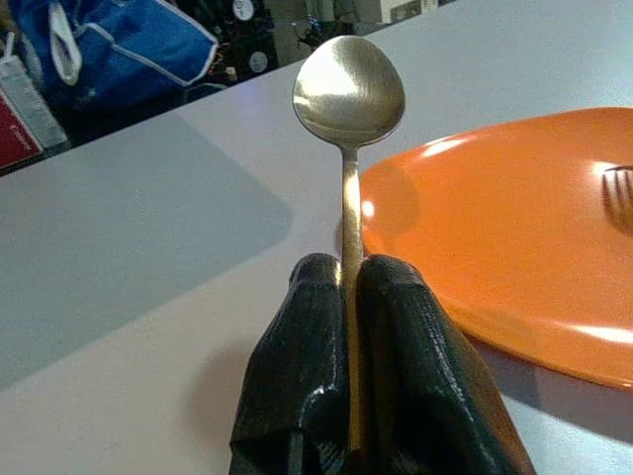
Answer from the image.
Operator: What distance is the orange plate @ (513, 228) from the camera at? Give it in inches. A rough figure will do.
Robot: 8 inches.
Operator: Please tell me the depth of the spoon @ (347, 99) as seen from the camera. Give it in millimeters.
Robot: 137 millimeters from the camera.
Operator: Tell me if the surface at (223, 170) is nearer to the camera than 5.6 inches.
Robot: No.
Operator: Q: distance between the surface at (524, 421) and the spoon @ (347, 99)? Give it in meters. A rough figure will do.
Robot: roughly 0.13 meters
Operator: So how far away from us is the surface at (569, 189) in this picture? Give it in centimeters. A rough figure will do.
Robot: The camera is 23 centimeters from the surface at (569, 189).
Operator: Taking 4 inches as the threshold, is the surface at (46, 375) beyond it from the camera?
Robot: Yes.
